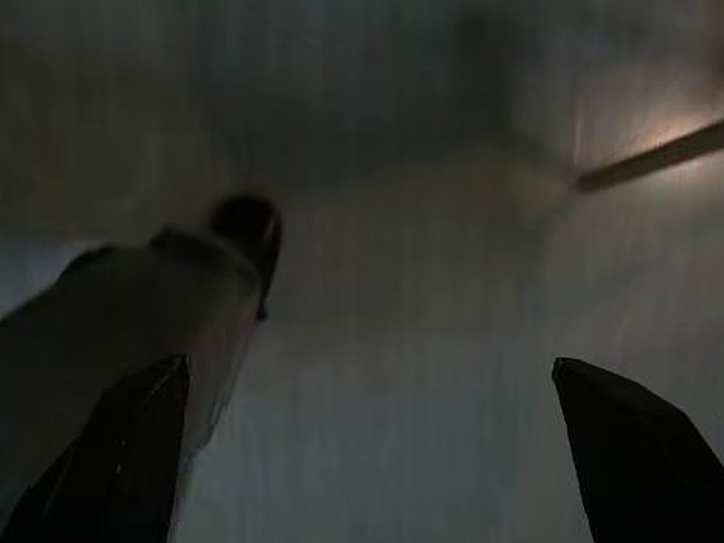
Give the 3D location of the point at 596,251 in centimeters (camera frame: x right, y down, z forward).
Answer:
(23.6, -1.9, 63.9)

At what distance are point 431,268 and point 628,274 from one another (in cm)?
20.7

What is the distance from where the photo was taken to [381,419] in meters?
0.647

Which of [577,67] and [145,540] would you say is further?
[577,67]

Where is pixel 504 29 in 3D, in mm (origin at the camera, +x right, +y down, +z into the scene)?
(130, -222, 585)

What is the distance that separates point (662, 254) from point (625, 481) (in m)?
0.622

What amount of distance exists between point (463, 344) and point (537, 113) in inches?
9.33

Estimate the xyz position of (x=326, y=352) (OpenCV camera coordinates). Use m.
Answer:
(-0.037, 0.082, 0.626)

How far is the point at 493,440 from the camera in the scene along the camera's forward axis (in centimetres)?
66.6

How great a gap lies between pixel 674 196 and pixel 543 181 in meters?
0.140

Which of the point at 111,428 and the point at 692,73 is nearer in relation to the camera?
the point at 111,428

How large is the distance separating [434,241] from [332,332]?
0.136 metres

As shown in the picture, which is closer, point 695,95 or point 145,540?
point 145,540

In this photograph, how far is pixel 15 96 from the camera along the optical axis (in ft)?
1.812

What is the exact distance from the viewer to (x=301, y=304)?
0.612 metres

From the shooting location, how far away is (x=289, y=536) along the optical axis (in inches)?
25.92

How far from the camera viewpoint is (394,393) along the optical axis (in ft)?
2.107

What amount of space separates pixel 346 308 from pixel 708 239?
380 mm

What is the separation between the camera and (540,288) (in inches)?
25.10

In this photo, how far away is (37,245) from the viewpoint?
57.3cm

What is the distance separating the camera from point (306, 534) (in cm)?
66.1
